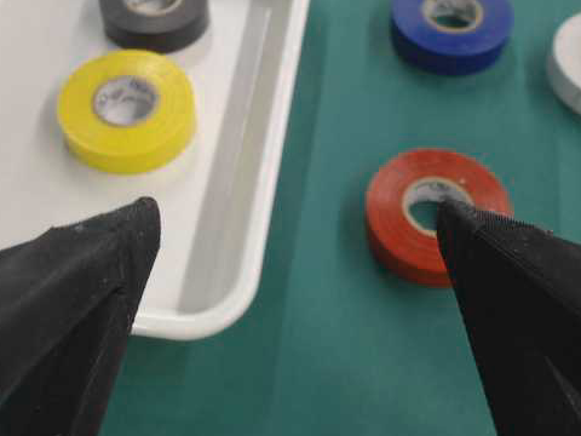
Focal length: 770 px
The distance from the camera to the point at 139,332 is 13.1 inches.
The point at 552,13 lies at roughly 19.5 inches from the camera.
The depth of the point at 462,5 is 18.9 inches.
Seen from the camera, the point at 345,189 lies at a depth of 16.6 inches.
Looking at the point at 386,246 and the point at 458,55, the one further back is the point at 458,55.
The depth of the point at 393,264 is 15.3 inches.
